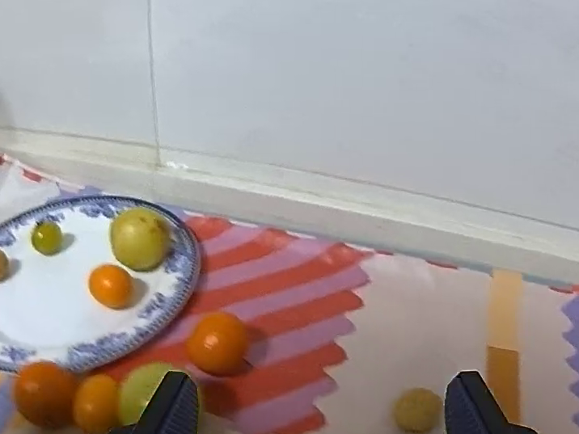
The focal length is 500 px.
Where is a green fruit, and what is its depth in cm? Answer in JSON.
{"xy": [137, 234], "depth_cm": 35.6}
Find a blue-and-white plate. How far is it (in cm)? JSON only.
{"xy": [42, 315], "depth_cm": 33.1}
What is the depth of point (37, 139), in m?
0.468
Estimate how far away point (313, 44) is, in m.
0.346
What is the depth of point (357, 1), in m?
0.318
